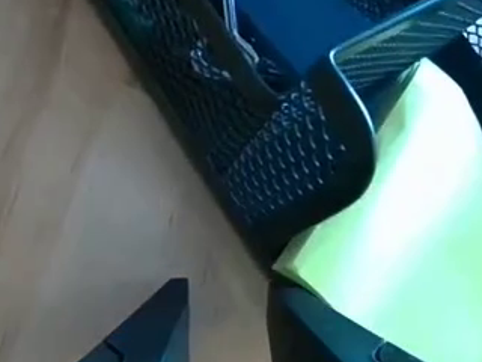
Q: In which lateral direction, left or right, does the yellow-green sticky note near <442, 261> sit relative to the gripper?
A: right
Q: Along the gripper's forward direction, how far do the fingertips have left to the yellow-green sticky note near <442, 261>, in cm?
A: 1.5
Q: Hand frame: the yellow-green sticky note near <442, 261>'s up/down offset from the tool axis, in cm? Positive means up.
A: 0.2
